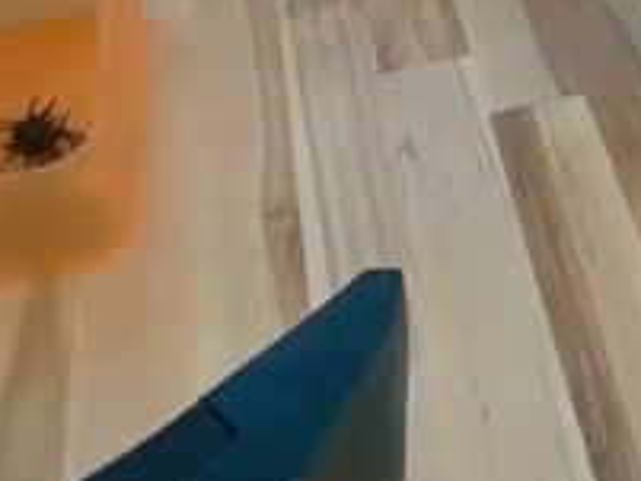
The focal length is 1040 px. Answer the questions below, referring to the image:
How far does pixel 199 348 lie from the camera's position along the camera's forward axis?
414 mm

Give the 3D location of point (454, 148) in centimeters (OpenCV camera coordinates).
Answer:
(5.9, -4.1, 44.6)

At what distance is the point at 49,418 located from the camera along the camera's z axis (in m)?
0.409

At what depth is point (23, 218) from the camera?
41.8cm

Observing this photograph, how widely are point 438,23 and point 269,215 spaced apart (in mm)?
133

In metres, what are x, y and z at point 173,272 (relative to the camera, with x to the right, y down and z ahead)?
(-0.057, 0.012, 0.438)

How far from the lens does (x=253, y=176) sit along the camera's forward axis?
0.462 meters

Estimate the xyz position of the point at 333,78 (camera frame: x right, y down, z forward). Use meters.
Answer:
(0.008, -0.077, 0.488)

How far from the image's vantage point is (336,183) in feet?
1.473

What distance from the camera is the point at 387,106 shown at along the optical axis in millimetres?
470

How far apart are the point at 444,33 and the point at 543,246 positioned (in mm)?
138

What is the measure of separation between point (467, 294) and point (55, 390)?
16.0 cm

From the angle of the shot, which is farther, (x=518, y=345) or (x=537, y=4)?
(x=537, y=4)

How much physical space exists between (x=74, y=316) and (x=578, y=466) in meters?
0.208

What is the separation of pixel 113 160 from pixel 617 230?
0.203m

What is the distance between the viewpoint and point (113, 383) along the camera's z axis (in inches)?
16.25

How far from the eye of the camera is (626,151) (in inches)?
16.70

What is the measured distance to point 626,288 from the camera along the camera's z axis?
0.386 m

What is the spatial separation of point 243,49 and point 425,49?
0.299 ft
